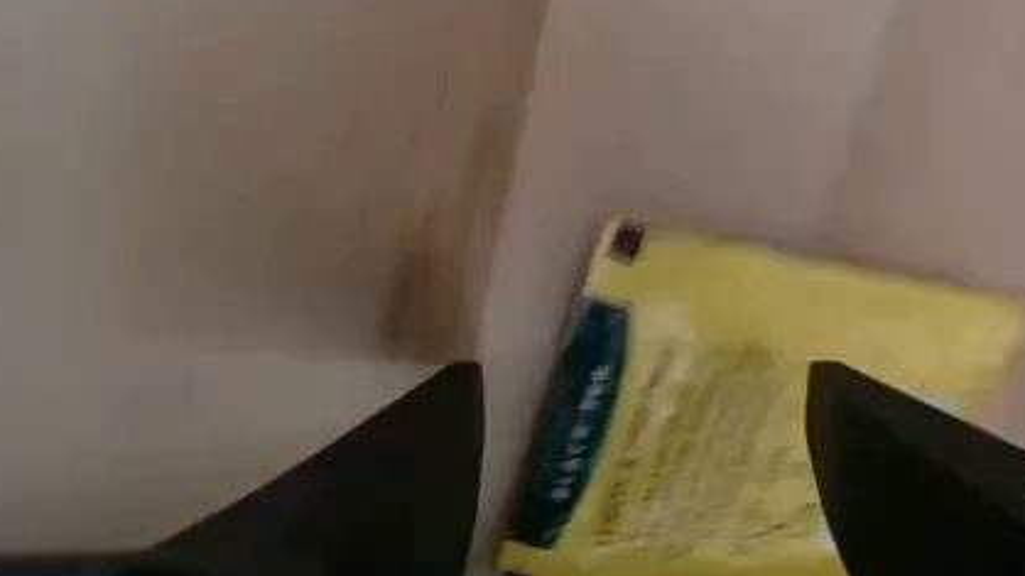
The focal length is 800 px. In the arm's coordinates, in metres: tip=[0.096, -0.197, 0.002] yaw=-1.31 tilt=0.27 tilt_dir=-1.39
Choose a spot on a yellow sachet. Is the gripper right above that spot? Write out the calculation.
Yellow sachet: pixel (754, 457)
Spot straight below the gripper: (630, 372)
Error right in the image ~ 0.022 m
Error up in the image ~ -0.019 m
Image right, in the arm's axes = (cos(yaw), sin(yaw)) = (cos(-1.31), sin(-1.31)) = (0.258, -0.966)
Image up, in the arm's axes = (-sin(yaw), cos(yaw)) = (0.966, 0.258)
Move = error right * image right + error up * image up = 0.022 * (0.258, -0.966) + (-0.019) * (0.966, 0.258) = (-0.013, -0.026) m
Target = tip + move = (0.096, -0.197) + (-0.013, -0.026) = (0.083, -0.223) m
Length of the move = sqrt((-0.013)**2 + (-0.026)**2) = 0.029 m
Lined up (within 0.02 m)? 0.029 >= 0.02, so no
